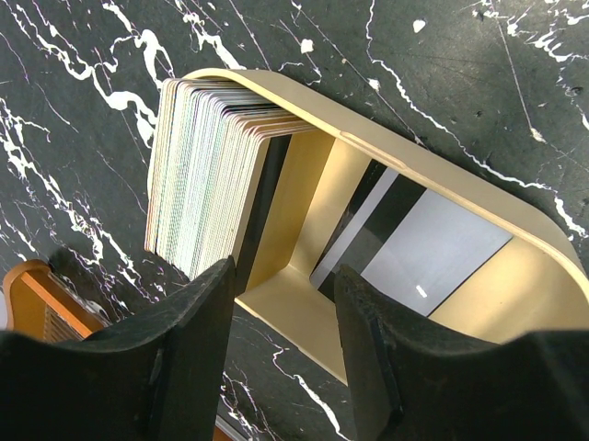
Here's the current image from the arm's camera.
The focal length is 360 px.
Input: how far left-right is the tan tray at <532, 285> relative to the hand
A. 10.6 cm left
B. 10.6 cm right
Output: B.
